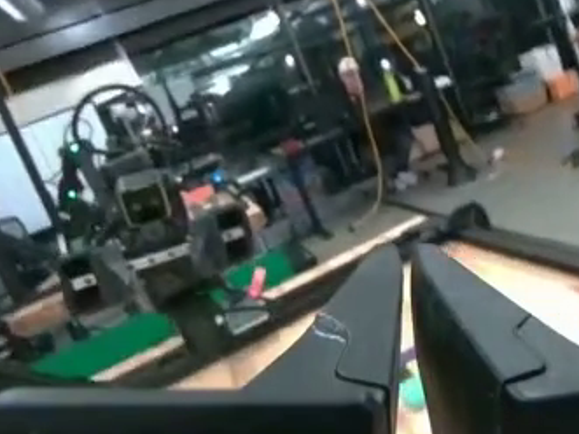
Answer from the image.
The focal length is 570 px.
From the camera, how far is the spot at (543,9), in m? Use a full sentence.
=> The spot at (543,9) appears at a camera distance of 4.907 m.
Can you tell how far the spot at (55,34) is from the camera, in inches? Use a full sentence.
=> The distance between the lens and the spot at (55,34) is 188.5 in.
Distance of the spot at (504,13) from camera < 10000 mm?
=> yes
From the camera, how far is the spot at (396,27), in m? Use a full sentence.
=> From the lens, the spot at (396,27) is about 4.932 m away.
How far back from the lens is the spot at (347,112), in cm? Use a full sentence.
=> The estimated depth of the spot at (347,112) from the camera is 430.6 cm.
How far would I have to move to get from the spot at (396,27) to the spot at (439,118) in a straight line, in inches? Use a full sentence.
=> The Euclidean distance from the spot at (396,27) to the spot at (439,118) measures 42.8 in.
